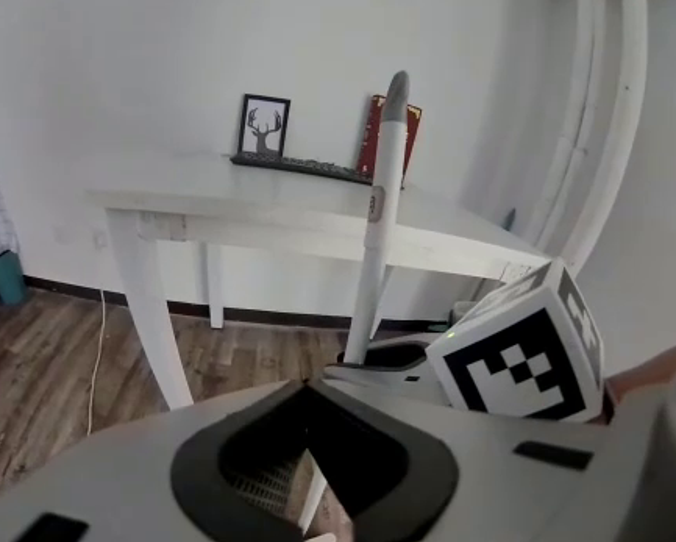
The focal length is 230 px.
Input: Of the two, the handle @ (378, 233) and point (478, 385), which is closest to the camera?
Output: Point (478, 385)
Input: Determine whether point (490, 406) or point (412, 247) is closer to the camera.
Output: Point (490, 406)
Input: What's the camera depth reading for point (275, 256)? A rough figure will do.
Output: 914 mm
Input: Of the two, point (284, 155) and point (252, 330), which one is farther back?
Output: Point (252, 330)
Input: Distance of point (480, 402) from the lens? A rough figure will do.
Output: 98 mm
